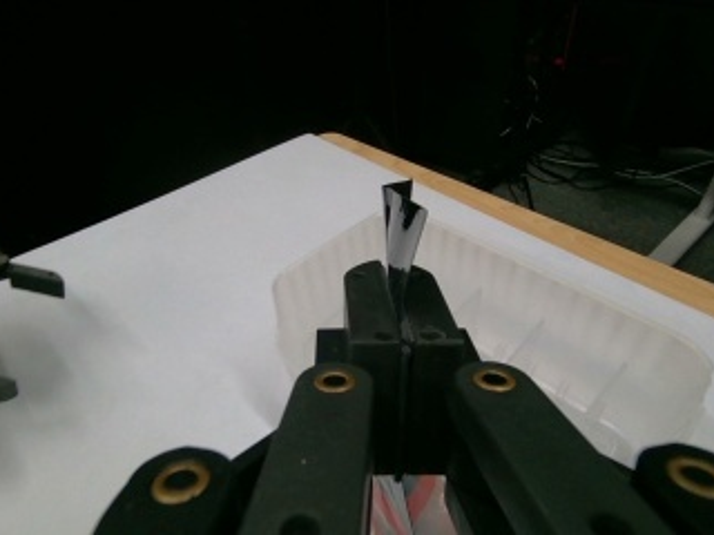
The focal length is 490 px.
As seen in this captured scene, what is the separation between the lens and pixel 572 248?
501 millimetres

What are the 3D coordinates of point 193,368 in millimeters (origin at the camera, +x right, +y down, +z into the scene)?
(-132, 82, 386)

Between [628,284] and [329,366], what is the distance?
437 millimetres

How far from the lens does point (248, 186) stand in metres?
0.596

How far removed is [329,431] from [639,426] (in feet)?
1.073

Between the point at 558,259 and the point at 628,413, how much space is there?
18.3 centimetres

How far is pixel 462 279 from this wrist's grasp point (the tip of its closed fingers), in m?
0.264

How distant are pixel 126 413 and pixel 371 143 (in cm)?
140.5

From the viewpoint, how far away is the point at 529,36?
1745 millimetres

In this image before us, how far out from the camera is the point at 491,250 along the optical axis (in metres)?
0.336

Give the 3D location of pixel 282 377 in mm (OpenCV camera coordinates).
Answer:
(-58, 86, 376)

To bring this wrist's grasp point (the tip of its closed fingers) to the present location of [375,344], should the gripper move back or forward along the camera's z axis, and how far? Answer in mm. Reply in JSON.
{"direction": "back", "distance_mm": 36}

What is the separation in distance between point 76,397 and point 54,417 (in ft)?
0.065

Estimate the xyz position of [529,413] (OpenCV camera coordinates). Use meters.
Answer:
(0.022, 0.019, 0.063)

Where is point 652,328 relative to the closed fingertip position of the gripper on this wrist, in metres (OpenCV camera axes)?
(0.163, 0.029, 0.167)

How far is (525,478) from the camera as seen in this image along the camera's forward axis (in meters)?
0.052

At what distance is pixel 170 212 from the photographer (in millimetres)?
557

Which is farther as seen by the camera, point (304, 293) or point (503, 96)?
point (503, 96)

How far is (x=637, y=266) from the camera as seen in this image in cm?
47.9

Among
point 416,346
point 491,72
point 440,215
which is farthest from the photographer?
point 491,72

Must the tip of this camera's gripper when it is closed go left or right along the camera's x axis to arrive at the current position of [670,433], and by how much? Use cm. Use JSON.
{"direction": "right", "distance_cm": 16.2}

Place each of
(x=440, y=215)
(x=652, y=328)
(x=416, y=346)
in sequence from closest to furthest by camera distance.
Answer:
(x=416, y=346)
(x=652, y=328)
(x=440, y=215)

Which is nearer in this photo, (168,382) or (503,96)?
(168,382)

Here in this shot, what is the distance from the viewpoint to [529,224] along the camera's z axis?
0.537 m

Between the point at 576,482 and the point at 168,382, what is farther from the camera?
the point at 168,382

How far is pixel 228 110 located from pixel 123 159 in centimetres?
29.8

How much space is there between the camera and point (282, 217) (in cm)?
54.3
